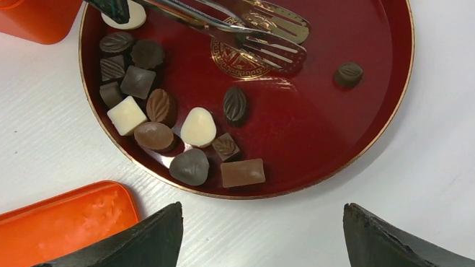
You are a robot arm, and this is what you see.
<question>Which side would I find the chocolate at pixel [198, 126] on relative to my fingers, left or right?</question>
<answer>For the chocolate at pixel [198, 126], it's left.</answer>
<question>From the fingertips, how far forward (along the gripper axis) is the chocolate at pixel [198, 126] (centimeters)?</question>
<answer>Around 12.1cm to go.</answer>
